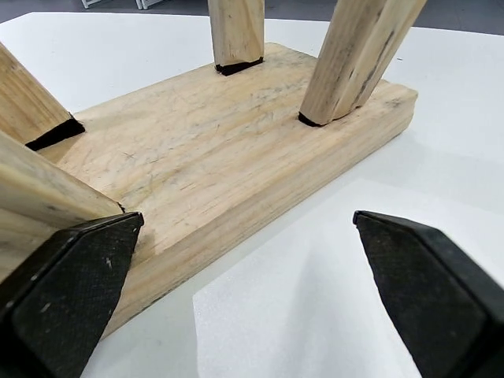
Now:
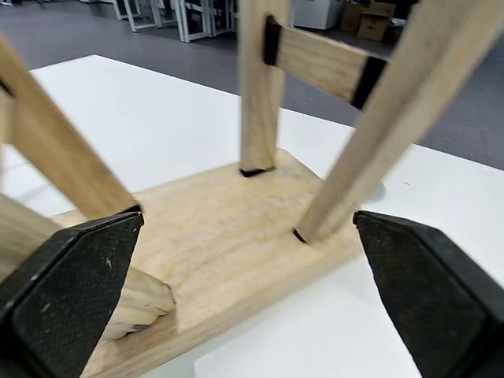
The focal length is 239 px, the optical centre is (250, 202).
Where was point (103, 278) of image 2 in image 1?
on the gripper
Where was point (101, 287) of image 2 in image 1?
on the gripper
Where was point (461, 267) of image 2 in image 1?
on the gripper
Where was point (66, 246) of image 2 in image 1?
on the gripper
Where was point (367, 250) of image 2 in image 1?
on the gripper
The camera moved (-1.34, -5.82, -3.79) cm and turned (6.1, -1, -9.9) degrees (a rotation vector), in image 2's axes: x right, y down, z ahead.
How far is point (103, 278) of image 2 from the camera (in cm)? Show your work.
In image 1: it moves with the camera, so can't triangulate
Depth ≈ 7.3 cm
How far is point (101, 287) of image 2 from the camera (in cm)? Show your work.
In image 1: it moves with the camera, so can't triangulate
Depth ≈ 7.2 cm
